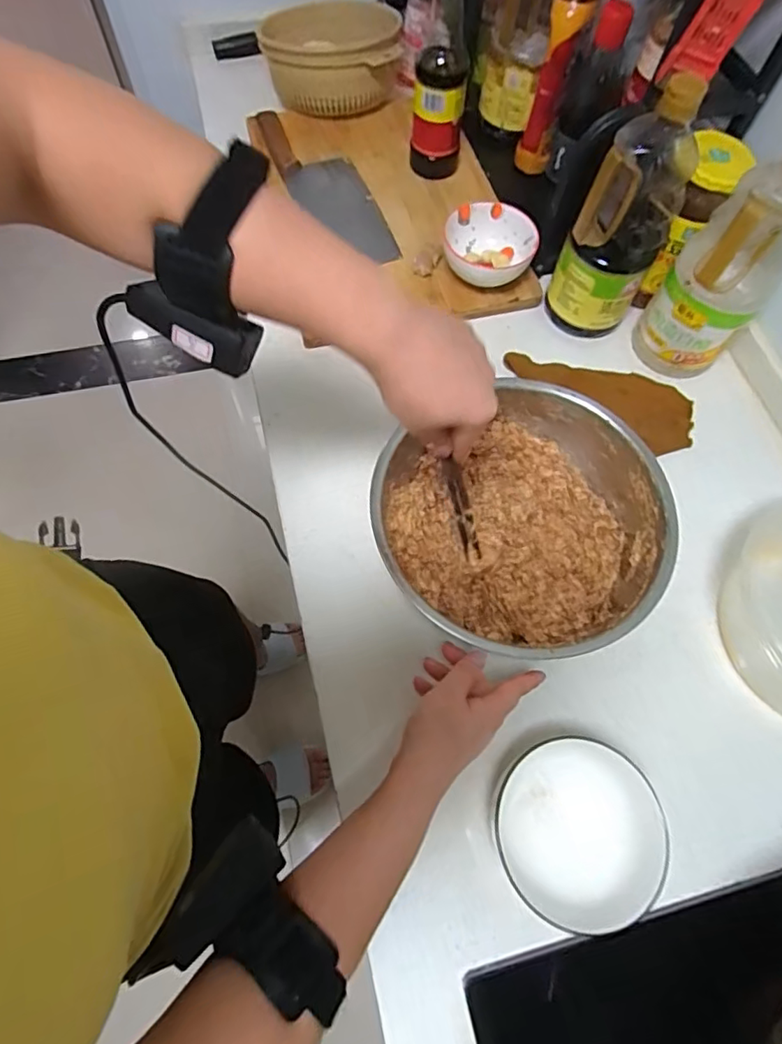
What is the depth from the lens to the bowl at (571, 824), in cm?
44.6
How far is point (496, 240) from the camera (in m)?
0.653
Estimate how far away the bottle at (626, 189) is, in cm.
58.9
